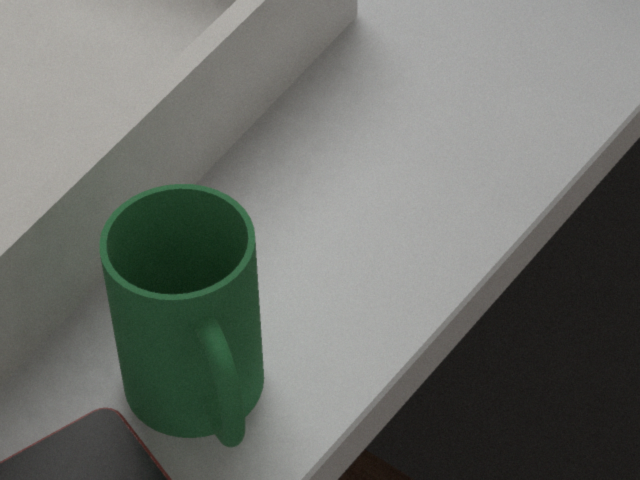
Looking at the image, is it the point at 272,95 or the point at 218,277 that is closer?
the point at 218,277

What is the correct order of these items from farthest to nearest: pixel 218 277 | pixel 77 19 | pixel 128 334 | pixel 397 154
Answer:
pixel 77 19 → pixel 397 154 → pixel 218 277 → pixel 128 334

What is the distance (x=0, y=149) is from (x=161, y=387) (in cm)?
21.3

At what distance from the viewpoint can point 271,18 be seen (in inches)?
32.03

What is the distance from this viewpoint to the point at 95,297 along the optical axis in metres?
0.764

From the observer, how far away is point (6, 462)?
2.265 feet

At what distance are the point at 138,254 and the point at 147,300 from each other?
0.203 feet

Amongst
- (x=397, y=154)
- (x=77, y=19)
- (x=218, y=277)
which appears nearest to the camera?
(x=218, y=277)

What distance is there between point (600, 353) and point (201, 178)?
0.606m

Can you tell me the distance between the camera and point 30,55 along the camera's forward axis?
2.890 feet

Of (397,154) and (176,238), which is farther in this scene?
(397,154)

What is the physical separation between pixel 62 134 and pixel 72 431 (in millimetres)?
200

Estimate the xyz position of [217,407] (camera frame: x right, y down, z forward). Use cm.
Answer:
(-4.5, 7.4, 68.5)

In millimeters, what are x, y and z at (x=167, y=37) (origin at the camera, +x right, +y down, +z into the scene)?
(-88, -117, 890)

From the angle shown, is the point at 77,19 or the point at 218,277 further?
the point at 77,19

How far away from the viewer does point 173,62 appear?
2.518 ft

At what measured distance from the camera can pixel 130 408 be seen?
0.719 m

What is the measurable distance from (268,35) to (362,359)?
0.190m

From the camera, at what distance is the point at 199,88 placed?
77.7 centimetres

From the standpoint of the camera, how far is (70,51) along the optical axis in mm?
883

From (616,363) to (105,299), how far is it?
0.668 meters

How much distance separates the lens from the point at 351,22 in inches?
35.50

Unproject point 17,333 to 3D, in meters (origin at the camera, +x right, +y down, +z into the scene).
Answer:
(-0.141, 0.044, 0.722)
